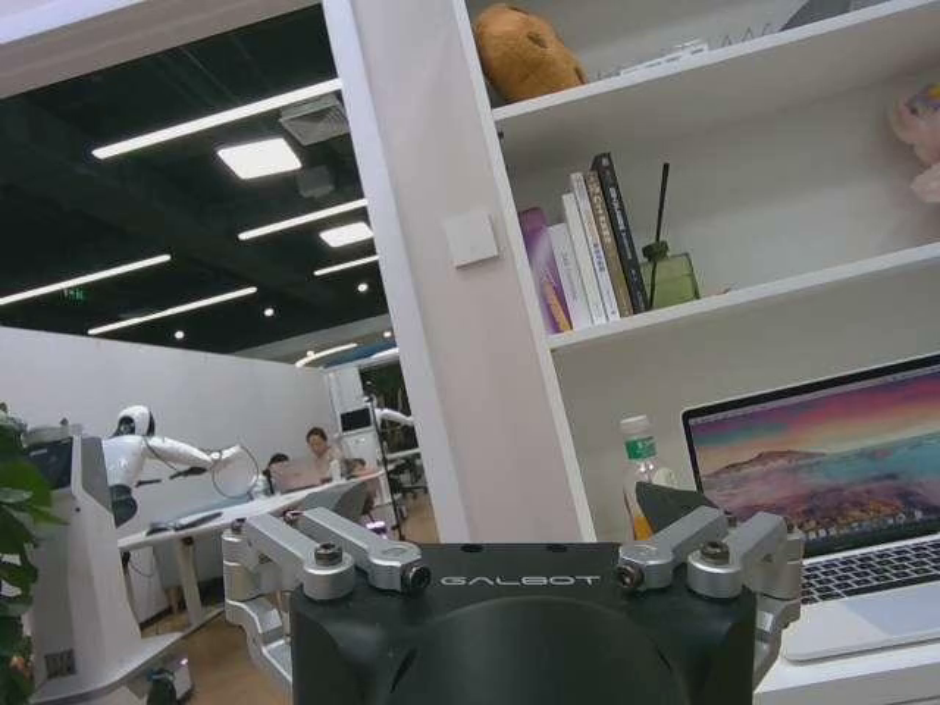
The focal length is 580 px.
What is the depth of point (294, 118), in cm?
448.2
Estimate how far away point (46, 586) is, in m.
2.273
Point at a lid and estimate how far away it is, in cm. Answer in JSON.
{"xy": [638, 425], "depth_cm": 81.7}
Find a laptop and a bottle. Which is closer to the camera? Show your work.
Laptop: pixel (837, 454), depth: about 65.3 cm
Bottle: pixel (644, 469), depth: about 81.1 cm
Comparison: 65.3 < 81.1
Closer: laptop
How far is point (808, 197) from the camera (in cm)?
102.5
